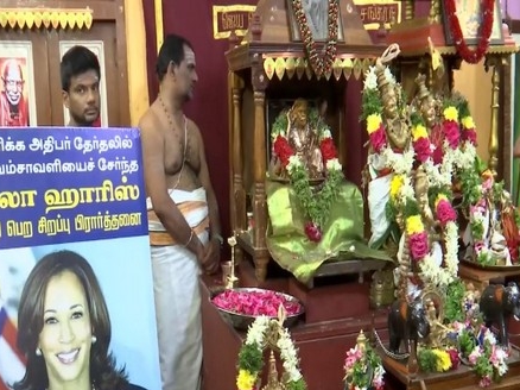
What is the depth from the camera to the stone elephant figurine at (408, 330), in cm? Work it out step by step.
Edges: (398, 301), (398, 354)
Real size parallel to the image plane ≈ 20.5 cm
Size in the image = 354 - 301 = 53 px
Focal length ≈ 700 px
Depth = focal length * real size / size in the image = 700 * 20.5 / 53 = 270.8 cm
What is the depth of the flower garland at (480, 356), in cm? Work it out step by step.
Edges: (456, 322), (501, 378)
Real size parallel to the image plane ≈ 28.9 cm
Size in the image = sqrt((501 - 456)^2 + (378 - 322)^2) = 72 px
Depth = focal length * real size / size in the image = 700 * 28.9 / 72 = 281.0 cm
